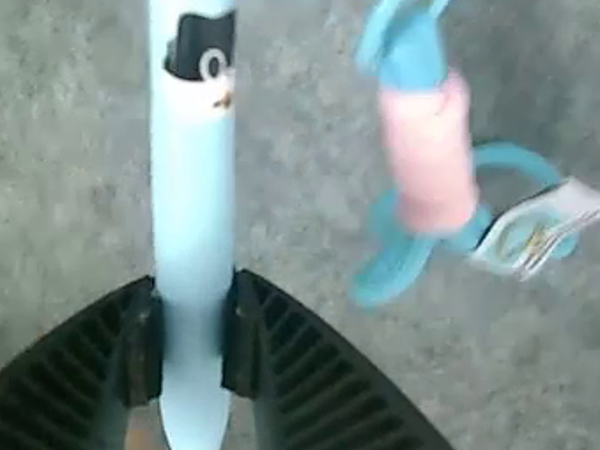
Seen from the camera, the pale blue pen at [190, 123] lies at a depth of 5 in.
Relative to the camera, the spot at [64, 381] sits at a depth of 4 in.
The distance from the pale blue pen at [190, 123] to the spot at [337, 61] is 4 in.
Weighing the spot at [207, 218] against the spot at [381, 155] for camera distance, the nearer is the spot at [207, 218].
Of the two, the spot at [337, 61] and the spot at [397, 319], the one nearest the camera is the spot at [337, 61].
